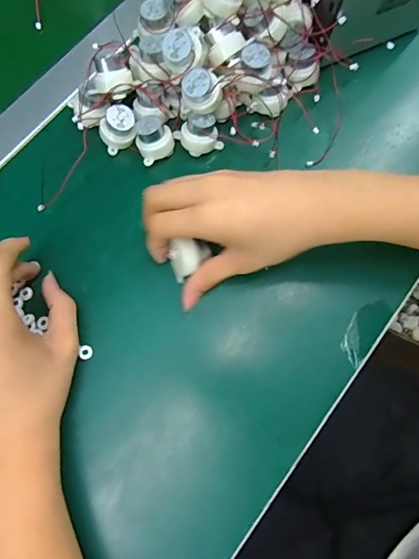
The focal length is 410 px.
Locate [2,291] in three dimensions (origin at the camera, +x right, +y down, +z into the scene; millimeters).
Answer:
(-130, 8, 257)

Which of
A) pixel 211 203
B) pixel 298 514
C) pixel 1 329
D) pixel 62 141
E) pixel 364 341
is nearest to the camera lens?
pixel 1 329

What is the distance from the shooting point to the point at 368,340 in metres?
0.331

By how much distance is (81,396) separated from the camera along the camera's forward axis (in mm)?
308

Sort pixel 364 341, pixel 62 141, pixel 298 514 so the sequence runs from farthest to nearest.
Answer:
pixel 298 514 > pixel 62 141 > pixel 364 341

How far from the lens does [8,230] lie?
1.149 feet

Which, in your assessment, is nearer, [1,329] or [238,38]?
[1,329]

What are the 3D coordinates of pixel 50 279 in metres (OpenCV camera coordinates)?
(-0.123, 0.000, 0.318)

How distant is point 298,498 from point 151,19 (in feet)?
1.552

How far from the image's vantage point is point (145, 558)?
0.301 m

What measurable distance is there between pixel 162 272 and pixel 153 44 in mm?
188

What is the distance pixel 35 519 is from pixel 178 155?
0.296m

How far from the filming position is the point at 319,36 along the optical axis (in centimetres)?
36.4

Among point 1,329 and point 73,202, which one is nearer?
point 1,329

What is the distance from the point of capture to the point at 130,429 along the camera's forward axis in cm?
32.4

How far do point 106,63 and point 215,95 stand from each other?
0.092 meters

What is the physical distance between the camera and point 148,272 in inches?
13.71

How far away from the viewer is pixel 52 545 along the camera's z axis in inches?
10.18

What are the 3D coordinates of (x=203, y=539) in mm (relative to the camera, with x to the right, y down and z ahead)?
(-5, 205, 324)

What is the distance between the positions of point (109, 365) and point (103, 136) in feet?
0.648

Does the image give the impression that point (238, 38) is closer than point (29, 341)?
No

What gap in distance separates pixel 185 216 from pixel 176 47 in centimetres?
13.9

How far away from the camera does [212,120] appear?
13.79 inches
